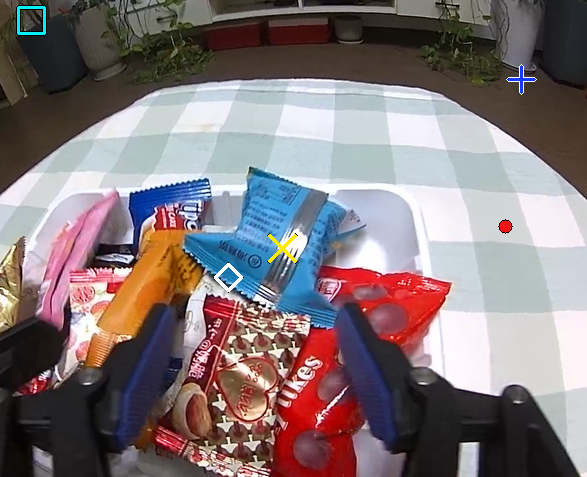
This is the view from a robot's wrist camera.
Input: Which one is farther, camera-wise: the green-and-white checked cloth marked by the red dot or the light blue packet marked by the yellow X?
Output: the green-and-white checked cloth
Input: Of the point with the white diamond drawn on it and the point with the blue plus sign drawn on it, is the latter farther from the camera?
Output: yes
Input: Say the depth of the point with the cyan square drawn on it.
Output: 153.2 centimetres
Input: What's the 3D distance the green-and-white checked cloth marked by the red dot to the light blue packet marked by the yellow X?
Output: 17.8 centimetres
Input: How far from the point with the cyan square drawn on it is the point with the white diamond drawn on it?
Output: 275.8 centimetres
